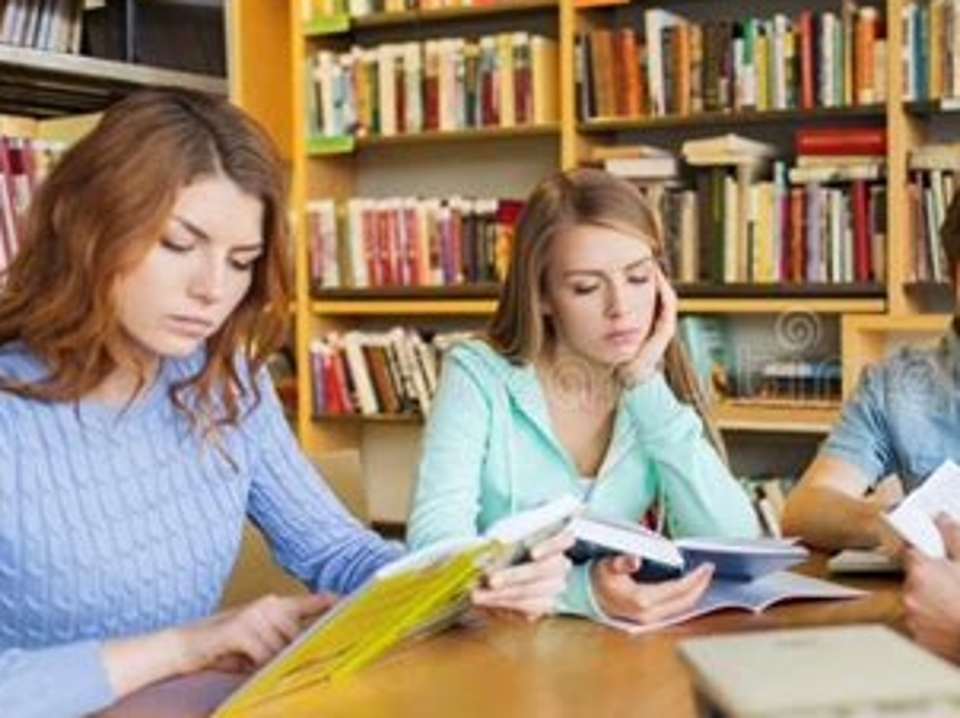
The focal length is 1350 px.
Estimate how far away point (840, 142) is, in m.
3.605
